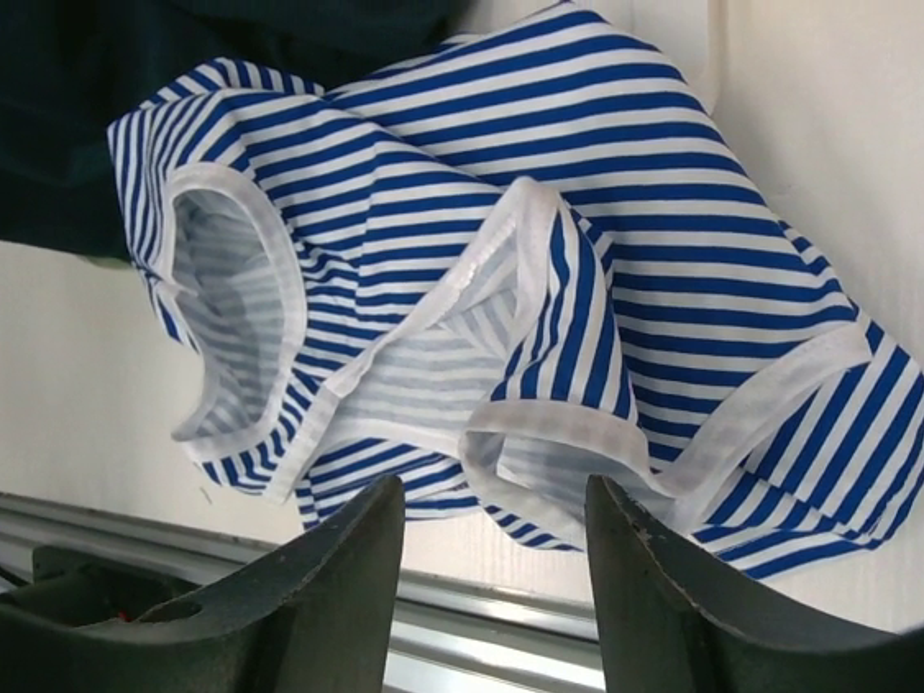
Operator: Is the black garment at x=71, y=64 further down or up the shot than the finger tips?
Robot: Up
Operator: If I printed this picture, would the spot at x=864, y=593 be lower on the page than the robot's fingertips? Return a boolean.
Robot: True
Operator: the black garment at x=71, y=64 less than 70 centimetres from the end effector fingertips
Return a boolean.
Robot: True
